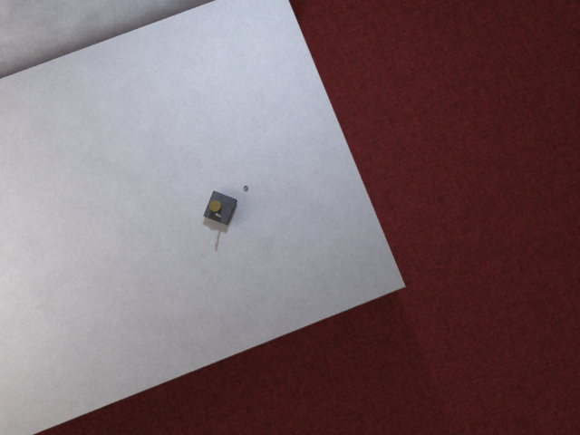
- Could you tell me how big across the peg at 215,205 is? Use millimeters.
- 25 millimetres.
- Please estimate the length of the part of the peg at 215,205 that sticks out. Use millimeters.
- 25 millimetres.
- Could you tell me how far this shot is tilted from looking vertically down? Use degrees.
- 5 degrees.
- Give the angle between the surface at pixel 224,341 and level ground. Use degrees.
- 0 degrees.
